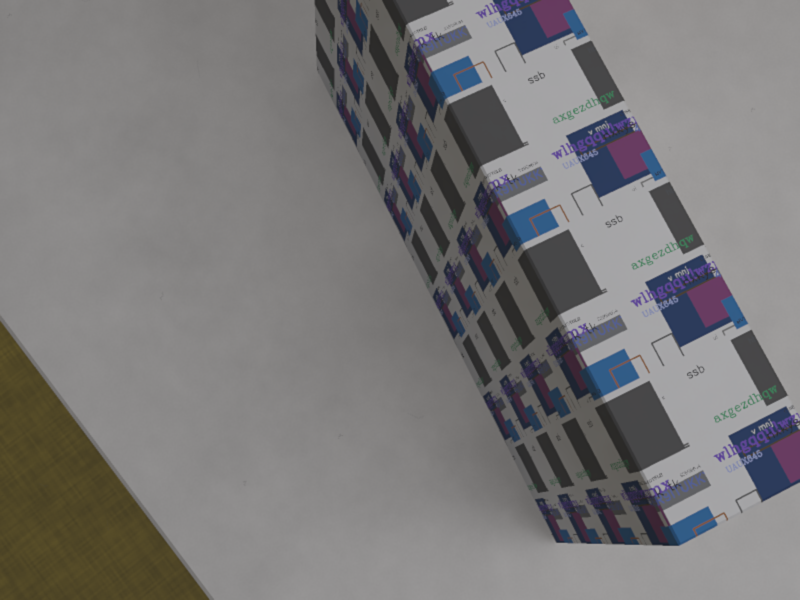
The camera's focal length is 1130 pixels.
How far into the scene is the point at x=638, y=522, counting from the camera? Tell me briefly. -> The depth is 405 millimeters.
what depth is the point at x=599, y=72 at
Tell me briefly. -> It's about 402 millimeters away.
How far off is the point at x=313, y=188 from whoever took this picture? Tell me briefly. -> It's roughly 606 millimeters from the lens.
